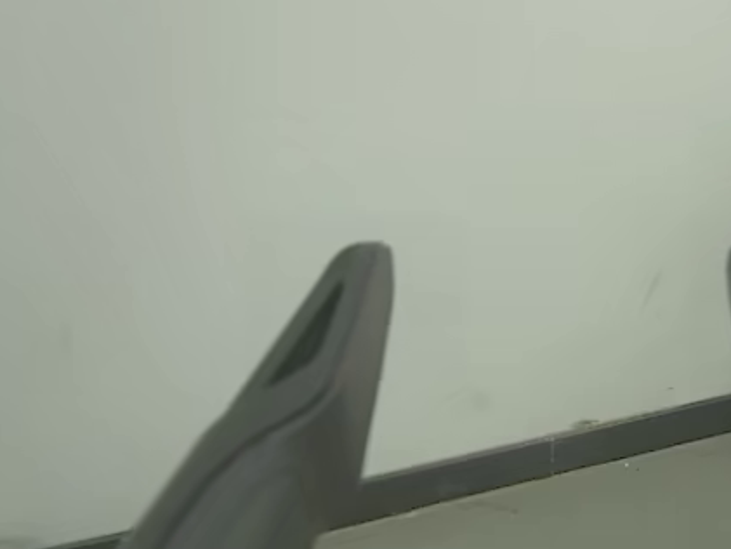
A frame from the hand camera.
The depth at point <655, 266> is 749 millimeters.
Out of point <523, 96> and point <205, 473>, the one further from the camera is point <523, 96>.
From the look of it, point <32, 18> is 609 millimeters from the camera.
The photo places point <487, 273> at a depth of 737 millimeters.
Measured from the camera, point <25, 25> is 611 millimeters away.
